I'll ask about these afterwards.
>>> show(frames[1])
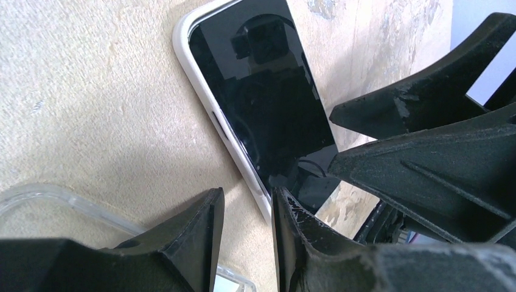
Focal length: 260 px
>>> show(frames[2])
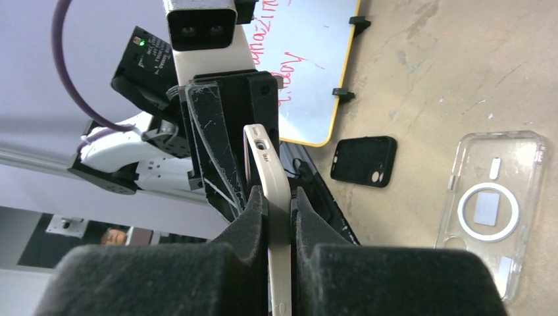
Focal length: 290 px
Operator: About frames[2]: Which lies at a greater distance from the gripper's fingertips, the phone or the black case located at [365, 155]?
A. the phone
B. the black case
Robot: B.
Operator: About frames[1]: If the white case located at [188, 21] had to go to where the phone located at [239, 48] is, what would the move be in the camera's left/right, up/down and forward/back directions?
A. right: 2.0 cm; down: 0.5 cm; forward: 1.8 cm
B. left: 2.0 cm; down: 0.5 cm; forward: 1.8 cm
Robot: A.
